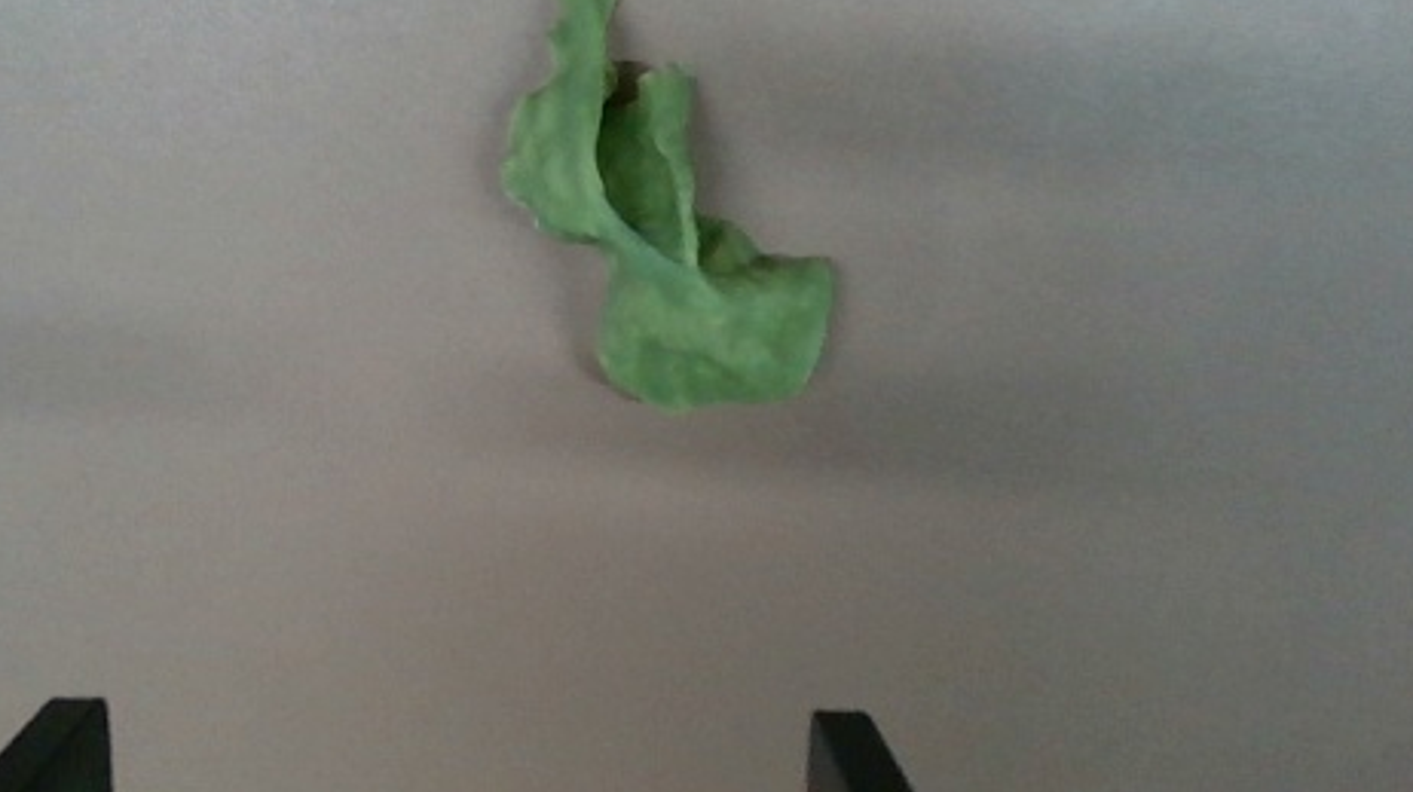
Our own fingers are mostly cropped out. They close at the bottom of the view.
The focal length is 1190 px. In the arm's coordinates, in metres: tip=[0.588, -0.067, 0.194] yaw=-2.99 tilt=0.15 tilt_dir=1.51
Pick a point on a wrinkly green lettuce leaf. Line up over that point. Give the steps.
Wrinkly green lettuce leaf: pixel (714, 319)
Going straight down, the gripper lands at: (522, 371)
Gap right in the picture ≈ 0.052 m
Gap up in the picture ≈ 0.025 m
Picture right, in the arm's axes = (cos(yaw), sin(yaw)) = (cos(-2.99), sin(-2.99)) = (-0.989, -0.151)
Picture up, in the arm's axes = (-sin(yaw), cos(yaw)) = (0.151, -0.989)
Move = gap right × picture right + gap up × picture up = 0.052 × (-0.989, -0.151) + 0.025 × (0.151, -0.989) = (-0.048, -0.033) m
Goal = tip + move = (0.588, -0.067) + (-0.048, -0.033) = (0.540, -0.100) m
Distance to move = √((-0.048)² + (-0.033)²) = 0.058 m
Lined up before moving (within 0.02 m)? 0.058 ≥ 0.02, so no
